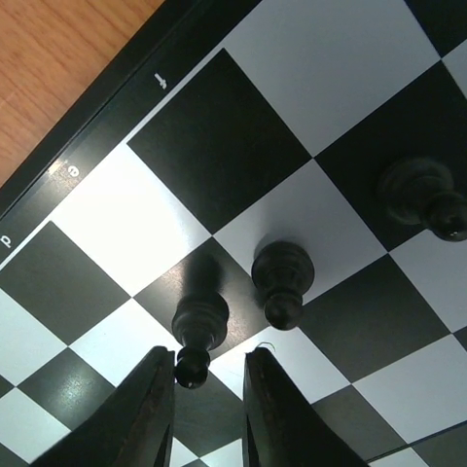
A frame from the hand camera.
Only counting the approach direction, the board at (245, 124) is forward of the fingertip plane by 1.8 cm.
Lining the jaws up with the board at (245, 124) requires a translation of 0.7 cm to the right and 5.7 cm up.
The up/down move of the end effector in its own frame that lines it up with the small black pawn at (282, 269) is 2.5 cm up.
